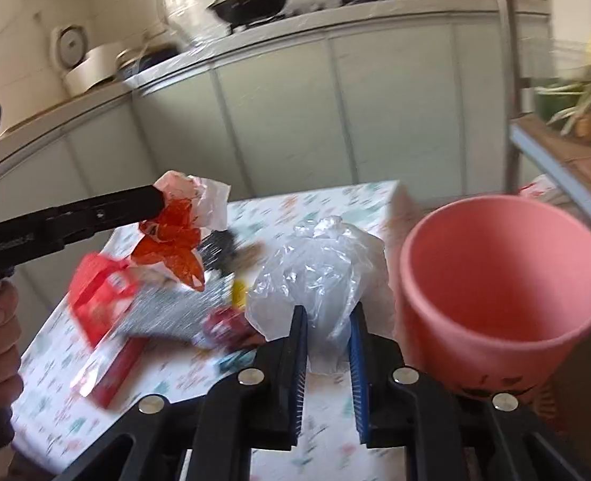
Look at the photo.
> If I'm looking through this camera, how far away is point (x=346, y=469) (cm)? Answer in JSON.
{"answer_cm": 17.3}
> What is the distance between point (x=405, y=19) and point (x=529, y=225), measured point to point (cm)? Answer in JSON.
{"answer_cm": 79.2}
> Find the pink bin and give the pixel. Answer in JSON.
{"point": [506, 299]}
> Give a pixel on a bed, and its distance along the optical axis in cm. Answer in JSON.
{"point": null, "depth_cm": null}
